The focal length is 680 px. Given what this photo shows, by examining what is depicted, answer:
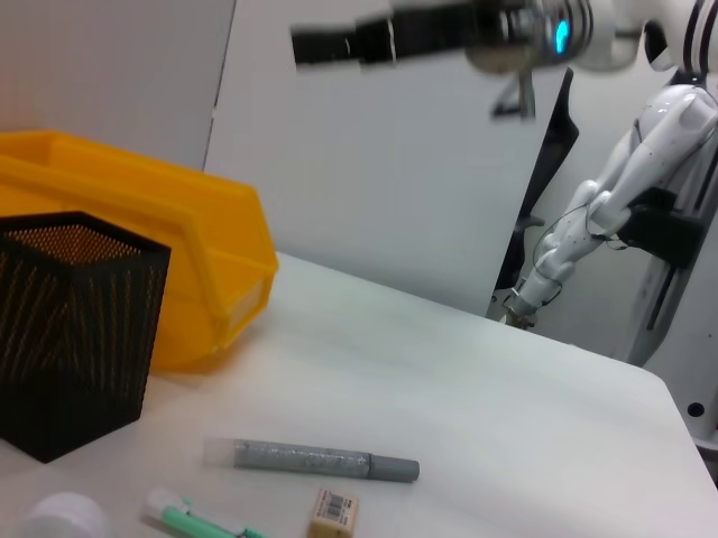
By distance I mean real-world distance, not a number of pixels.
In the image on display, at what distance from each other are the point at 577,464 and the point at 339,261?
442 millimetres

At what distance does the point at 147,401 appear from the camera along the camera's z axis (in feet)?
1.434

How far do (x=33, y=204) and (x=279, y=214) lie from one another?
43.8 centimetres

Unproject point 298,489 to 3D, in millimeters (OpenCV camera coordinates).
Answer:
(-30, 123, 388)

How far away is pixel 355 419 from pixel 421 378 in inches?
4.61

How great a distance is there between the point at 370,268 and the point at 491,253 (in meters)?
0.152

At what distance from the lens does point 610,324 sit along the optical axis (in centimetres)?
258.5

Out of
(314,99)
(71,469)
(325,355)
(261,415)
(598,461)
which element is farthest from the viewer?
(314,99)

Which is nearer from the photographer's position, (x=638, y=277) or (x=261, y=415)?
(x=261, y=415)

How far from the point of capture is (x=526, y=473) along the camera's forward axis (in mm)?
473

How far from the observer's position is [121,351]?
1.235 ft

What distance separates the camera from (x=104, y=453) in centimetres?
37.5

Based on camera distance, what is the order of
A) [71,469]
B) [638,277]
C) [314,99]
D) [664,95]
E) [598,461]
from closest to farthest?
[71,469], [598,461], [314,99], [664,95], [638,277]

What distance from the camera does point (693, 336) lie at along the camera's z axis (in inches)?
75.15

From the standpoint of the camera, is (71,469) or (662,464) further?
(662,464)

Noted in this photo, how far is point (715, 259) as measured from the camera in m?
1.852

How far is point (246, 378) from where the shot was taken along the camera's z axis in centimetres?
50.3

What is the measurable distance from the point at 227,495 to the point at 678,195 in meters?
1.814

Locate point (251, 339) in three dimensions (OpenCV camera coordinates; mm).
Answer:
(-84, 57, 574)

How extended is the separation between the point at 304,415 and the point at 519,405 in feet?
0.689

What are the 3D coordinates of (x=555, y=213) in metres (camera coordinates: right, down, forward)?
(0.758, -0.217, 2.551)

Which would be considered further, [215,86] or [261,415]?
[215,86]

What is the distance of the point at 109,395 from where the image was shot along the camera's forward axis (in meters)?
0.381
